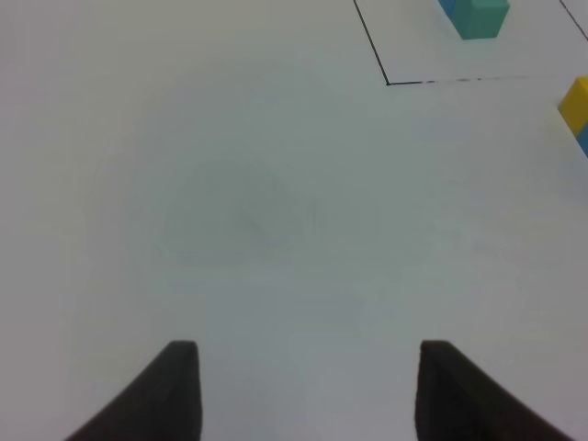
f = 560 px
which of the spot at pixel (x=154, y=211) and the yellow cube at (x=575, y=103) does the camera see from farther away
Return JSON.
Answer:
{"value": "yellow cube at (x=575, y=103)"}
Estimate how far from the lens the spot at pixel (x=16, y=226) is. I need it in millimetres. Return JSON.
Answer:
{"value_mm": 369}
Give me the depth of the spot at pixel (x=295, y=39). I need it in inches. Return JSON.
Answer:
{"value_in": 20.0}
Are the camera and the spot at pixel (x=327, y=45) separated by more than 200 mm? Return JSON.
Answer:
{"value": true}
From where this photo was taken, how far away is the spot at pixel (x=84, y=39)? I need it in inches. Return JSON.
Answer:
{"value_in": 19.4}
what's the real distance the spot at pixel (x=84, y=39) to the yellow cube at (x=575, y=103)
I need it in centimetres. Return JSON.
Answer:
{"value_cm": 41.9}
